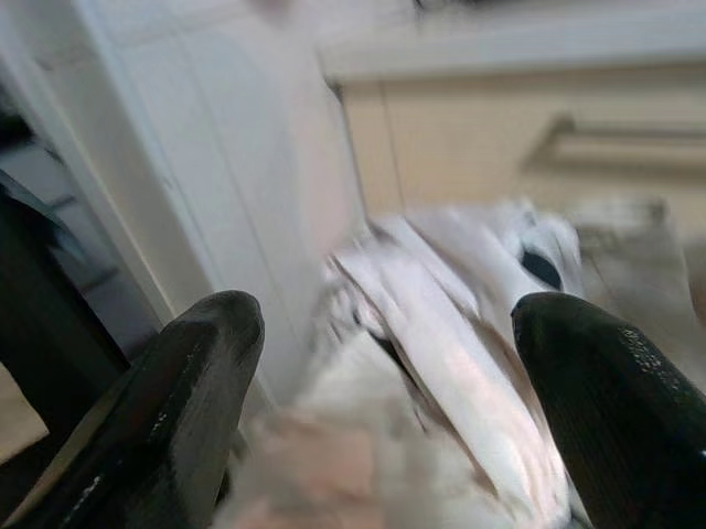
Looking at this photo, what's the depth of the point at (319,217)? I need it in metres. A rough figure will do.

0.55 metres

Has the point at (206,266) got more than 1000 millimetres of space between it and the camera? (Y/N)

N

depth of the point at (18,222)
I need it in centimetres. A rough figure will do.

50 centimetres

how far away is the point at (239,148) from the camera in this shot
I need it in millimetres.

437 millimetres

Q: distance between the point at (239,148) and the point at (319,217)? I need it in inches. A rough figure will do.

6 inches

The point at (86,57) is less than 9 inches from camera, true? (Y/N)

N

